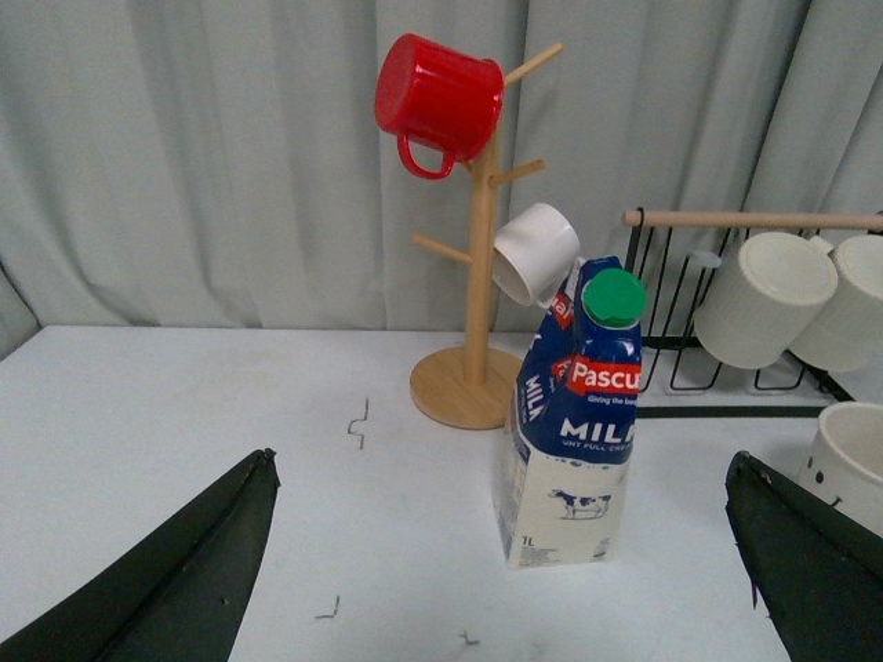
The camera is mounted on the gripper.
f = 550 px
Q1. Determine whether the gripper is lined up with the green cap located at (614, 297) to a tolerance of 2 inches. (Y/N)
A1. N

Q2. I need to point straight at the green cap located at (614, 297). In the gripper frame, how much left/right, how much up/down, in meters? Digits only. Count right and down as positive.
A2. 0.079, 0.052

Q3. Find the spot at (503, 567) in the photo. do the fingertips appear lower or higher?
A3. higher

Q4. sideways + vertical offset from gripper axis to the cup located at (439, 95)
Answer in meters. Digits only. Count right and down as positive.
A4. -0.010, -0.028

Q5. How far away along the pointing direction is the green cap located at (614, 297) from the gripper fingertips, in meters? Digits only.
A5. 0.175

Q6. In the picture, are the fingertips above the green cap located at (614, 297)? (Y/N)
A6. N

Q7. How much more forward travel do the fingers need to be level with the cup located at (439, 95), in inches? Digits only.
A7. 12.3

